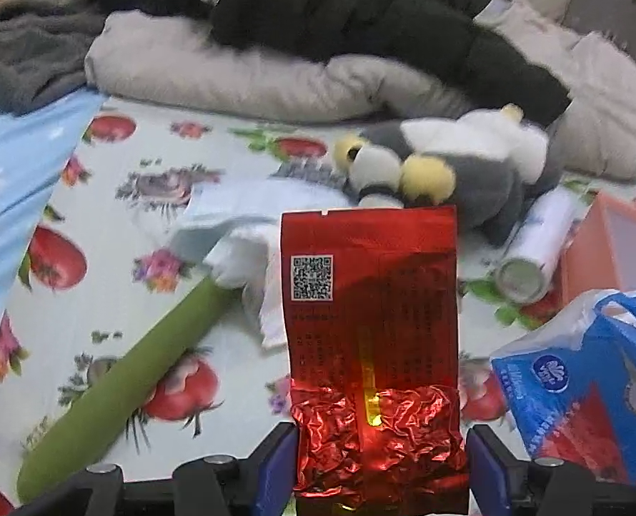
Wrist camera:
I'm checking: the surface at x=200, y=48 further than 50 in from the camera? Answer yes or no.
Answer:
No.
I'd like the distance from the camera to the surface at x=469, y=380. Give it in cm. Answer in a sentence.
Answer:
The surface at x=469, y=380 has a depth from the camera of 44.2 cm.
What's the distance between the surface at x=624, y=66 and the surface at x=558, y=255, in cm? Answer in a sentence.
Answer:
In the real scene, the surface at x=624, y=66 and the surface at x=558, y=255 are separated by 101.1 cm, point to point.
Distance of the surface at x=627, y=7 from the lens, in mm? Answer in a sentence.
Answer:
The surface at x=627, y=7 sits 1858 mm from the camera.
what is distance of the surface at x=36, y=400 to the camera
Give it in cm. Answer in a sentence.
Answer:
The camera sees the surface at x=36, y=400 at a depth of 33.5 cm.
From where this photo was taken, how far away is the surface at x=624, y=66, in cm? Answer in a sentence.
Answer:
The surface at x=624, y=66 is at a depth of 120.8 cm.
